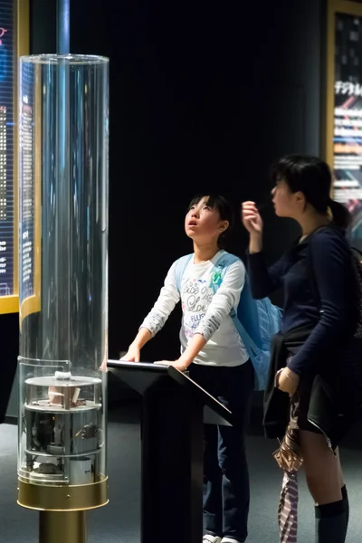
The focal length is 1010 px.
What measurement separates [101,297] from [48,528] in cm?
57

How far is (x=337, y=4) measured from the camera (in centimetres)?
664

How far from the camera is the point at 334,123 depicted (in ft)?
22.0

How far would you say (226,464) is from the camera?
355 centimetres

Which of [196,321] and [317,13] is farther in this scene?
[317,13]

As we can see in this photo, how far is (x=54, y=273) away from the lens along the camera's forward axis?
2.36m

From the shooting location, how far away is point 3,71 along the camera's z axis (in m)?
5.69

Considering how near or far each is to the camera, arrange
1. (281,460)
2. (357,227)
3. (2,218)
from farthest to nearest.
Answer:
1. (357,227)
2. (2,218)
3. (281,460)

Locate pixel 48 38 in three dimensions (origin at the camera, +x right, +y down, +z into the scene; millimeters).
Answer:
(-756, -1329, 5777)

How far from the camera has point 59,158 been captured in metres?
2.35

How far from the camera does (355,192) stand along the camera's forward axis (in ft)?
22.7

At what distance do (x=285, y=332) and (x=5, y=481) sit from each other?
215cm

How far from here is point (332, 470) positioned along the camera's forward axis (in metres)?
3.04

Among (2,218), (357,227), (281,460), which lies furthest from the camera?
(357,227)

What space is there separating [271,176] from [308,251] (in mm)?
327

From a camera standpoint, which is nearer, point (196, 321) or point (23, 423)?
point (23, 423)

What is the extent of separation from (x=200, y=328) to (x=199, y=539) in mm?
881

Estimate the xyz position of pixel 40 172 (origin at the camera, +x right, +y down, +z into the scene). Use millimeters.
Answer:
(-329, -232, 2367)

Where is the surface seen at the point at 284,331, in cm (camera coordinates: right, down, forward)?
(32, 18, 308)

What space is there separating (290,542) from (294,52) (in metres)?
3.99

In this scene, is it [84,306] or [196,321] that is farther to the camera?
[196,321]

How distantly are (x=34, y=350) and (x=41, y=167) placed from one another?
430 mm

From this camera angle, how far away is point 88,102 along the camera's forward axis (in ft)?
7.77
